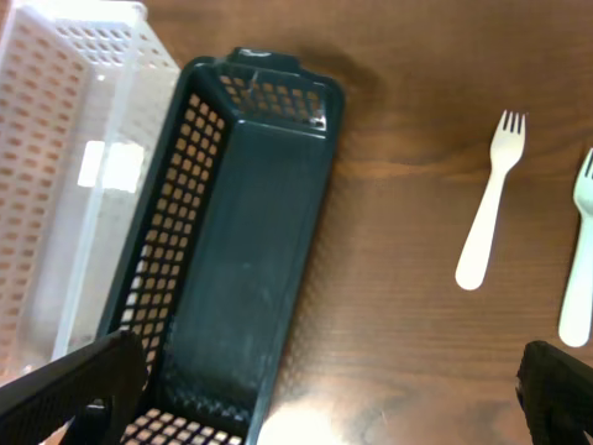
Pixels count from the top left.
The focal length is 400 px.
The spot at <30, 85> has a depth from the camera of 36.0 cm.
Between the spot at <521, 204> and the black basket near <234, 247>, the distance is 24.8 cm.
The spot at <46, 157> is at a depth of 38.4 cm.
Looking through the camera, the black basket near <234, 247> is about 36.0 cm away.
